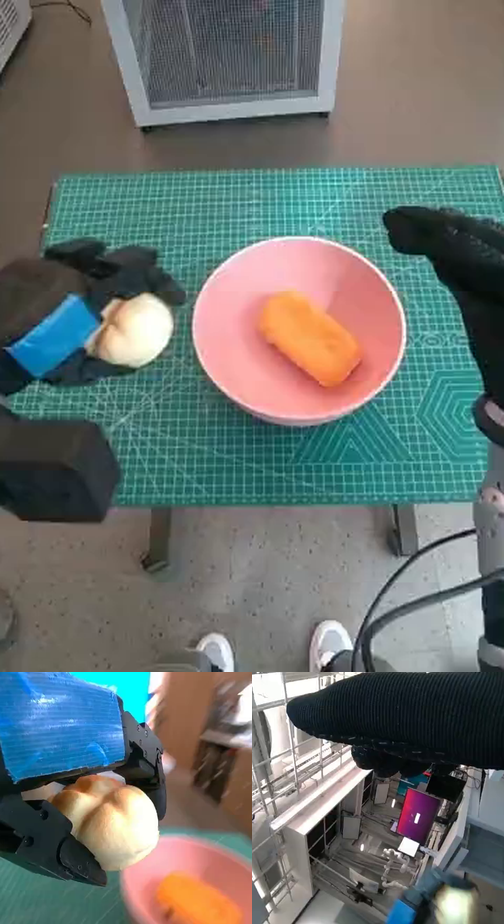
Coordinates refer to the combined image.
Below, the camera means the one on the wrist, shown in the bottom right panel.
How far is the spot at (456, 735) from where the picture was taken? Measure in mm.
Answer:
58 millimeters
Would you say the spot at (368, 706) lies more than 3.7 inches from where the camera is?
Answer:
No
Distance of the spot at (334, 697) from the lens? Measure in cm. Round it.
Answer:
7 centimeters
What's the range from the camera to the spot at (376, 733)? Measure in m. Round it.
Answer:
0.07 meters
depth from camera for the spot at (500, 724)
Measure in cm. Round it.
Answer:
5 centimeters
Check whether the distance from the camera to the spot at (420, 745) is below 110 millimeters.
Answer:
Yes
